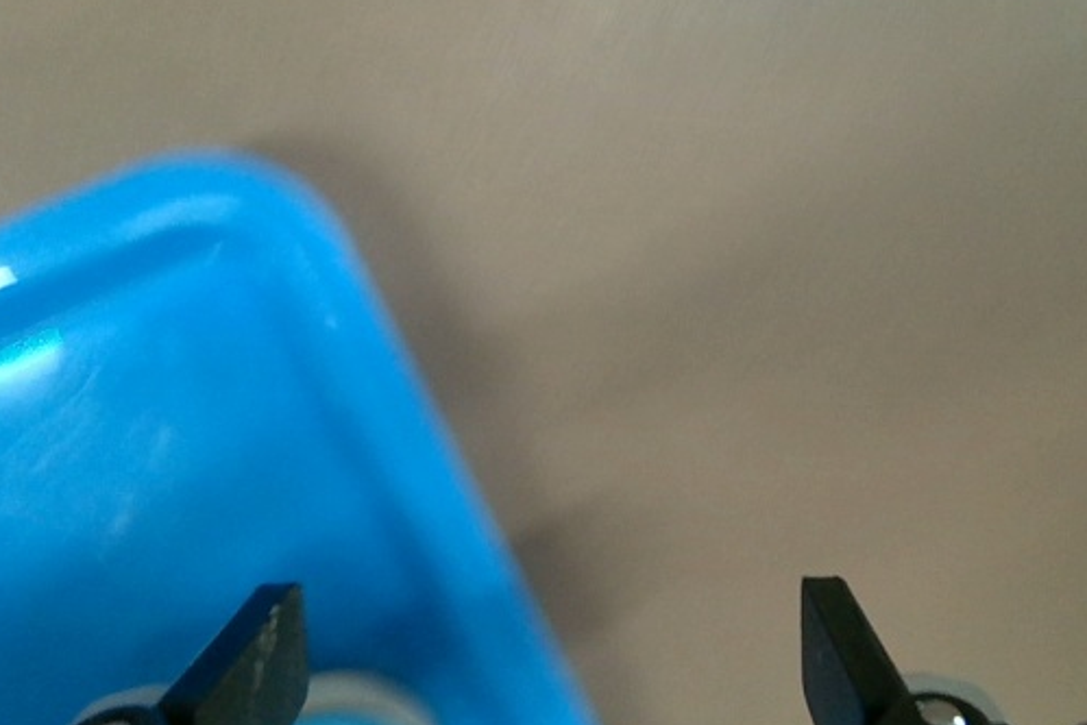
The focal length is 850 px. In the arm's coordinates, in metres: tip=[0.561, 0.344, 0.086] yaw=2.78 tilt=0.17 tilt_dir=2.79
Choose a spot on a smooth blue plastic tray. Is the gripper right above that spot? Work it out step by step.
Smooth blue plastic tray: pixel (171, 414)
Spot straight below the gripper: (518, 453)
Gap right in the picture ≈ -0.094 m
Gap up in the picture ≈ 0.019 m
Picture right, in the arm's axes = (cos(yaw), sin(yaw)) = (cos(2.78), sin(2.78)) = (-0.935, 0.354)
Picture up, in the arm's axes = (-sin(yaw), cos(yaw)) = (-0.354, -0.935)
Move = gap right · picture right + gap up · picture up = -0.094 · (-0.935, 0.354) + 0.019 · (-0.354, -0.935) = (0.081, -0.051) m
Goal = tip + move = (0.561, 0.344) + (0.081, -0.051) = (0.642, 0.293) m
Length of the move = √(0.081² + (-0.051)²) = 0.096 m
Lined up (within 0.02 m)? 0.096 ≥ 0.02, so no
